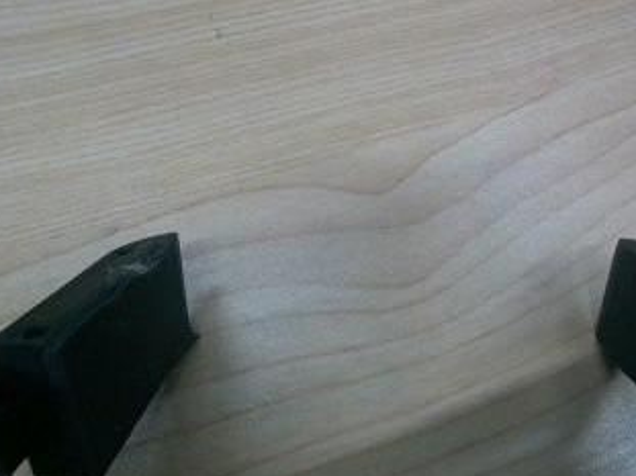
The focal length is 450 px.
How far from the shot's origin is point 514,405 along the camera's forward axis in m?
0.09

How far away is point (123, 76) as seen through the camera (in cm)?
14.0

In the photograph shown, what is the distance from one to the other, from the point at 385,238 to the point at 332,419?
4.4 cm

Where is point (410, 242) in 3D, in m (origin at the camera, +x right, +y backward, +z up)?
(0.023, -0.108, -0.001)

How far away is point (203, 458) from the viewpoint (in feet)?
0.30

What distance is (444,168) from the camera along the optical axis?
0.383 feet

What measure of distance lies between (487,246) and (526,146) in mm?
34

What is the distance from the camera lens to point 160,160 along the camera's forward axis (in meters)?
0.12

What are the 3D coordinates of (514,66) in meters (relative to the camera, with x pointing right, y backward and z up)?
(0.060, -0.130, 0.052)

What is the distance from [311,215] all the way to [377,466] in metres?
0.06

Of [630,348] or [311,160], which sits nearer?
[630,348]

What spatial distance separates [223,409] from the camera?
0.10m

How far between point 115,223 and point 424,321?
0.08 m

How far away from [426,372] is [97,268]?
2.66 inches

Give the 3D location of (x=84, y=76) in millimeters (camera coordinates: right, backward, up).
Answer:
(-71, -141, 49)

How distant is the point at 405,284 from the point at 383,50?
0.254ft

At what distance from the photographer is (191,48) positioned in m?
0.14

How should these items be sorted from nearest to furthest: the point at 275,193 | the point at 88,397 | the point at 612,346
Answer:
the point at 88,397, the point at 612,346, the point at 275,193

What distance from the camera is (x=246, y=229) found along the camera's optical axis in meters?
0.11

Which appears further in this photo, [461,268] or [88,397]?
[461,268]

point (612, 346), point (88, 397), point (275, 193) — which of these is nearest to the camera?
point (88, 397)

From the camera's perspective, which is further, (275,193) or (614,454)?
(275,193)

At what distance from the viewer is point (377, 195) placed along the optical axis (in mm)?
115
